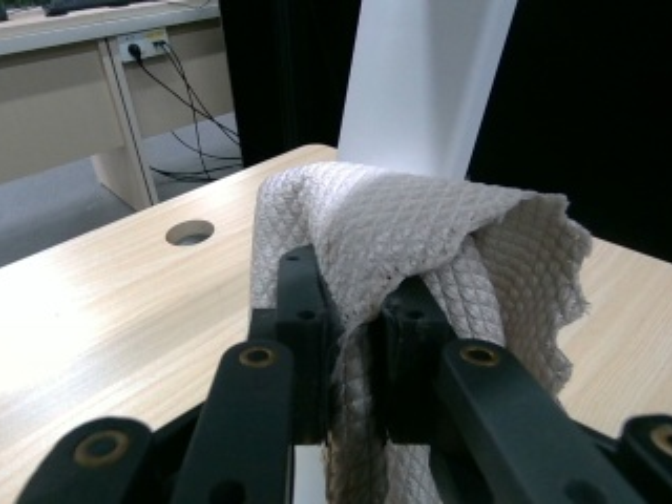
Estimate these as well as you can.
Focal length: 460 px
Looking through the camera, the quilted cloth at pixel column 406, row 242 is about 8.8 centimetres away.
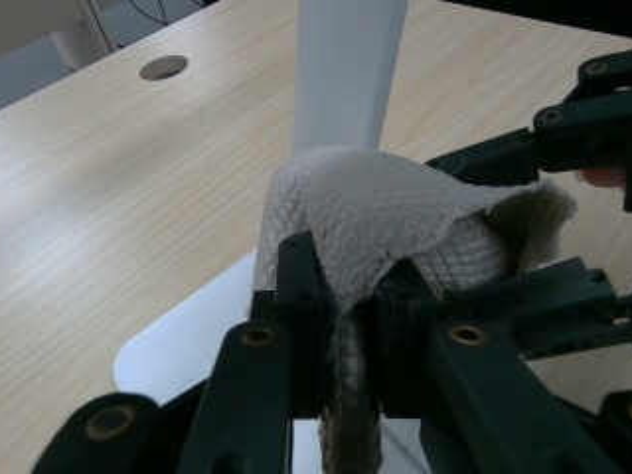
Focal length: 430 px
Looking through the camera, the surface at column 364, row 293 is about 8.5 centimetres away.
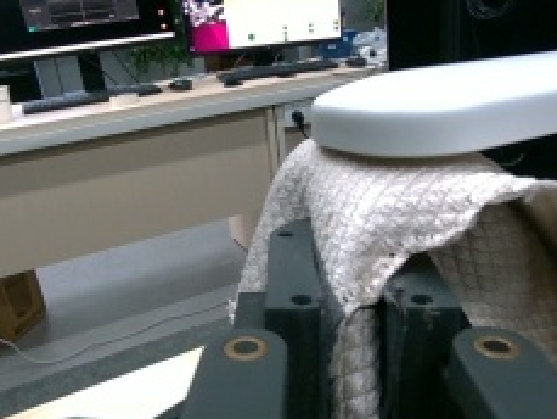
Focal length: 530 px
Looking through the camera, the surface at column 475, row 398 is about 6.2 centimetres away.
